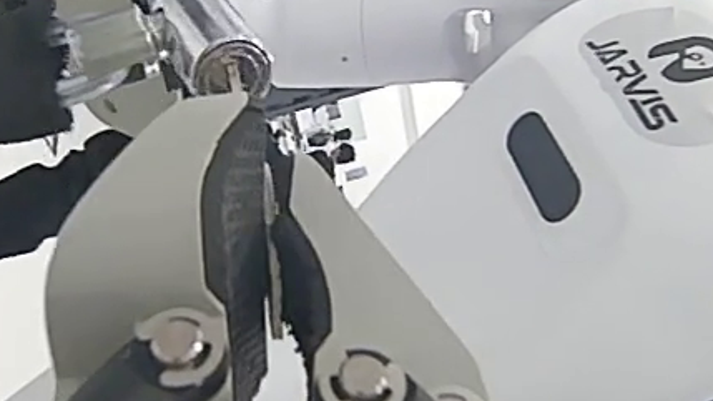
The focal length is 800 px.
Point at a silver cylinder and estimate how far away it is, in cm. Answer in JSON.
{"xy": [208, 47], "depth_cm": 16.2}
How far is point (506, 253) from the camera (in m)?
0.367
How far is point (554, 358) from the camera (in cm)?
33.4
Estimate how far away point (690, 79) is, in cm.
34.1
